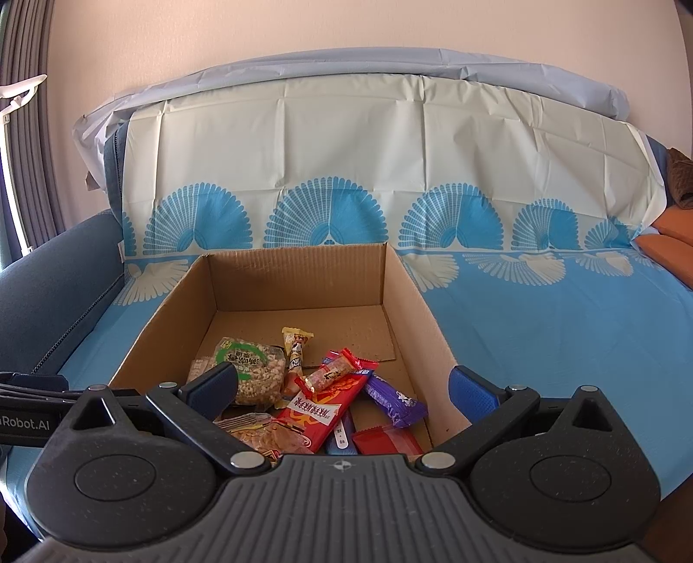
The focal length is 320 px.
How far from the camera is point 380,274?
479mm

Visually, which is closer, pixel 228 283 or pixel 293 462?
pixel 293 462

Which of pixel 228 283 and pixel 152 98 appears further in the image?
pixel 152 98

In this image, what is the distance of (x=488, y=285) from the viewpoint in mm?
595

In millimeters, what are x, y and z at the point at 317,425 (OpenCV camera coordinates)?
(-25, 126, 282)

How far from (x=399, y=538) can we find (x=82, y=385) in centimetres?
52.8

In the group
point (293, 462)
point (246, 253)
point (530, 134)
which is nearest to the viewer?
point (293, 462)

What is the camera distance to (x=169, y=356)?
1.079 feet

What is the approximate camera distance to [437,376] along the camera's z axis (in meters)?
0.265

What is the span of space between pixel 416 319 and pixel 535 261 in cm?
53.0

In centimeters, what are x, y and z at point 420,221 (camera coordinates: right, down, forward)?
(17.3, -15.5, 70.9)

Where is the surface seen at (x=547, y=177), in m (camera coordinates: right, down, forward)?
(0.541, -0.299, 0.700)

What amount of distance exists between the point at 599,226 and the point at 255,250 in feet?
3.124

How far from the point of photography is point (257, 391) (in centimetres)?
29.6

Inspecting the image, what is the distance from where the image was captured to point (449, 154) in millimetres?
675

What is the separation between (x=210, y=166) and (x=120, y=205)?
258mm

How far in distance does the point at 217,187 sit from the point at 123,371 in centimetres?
52.4

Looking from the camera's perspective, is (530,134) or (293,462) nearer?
(293,462)

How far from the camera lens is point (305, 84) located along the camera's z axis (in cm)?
62.6

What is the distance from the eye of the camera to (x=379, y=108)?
648 millimetres

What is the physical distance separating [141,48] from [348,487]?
3.720ft

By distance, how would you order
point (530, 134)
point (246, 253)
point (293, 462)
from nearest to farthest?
point (293, 462), point (246, 253), point (530, 134)

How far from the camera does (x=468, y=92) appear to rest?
648mm
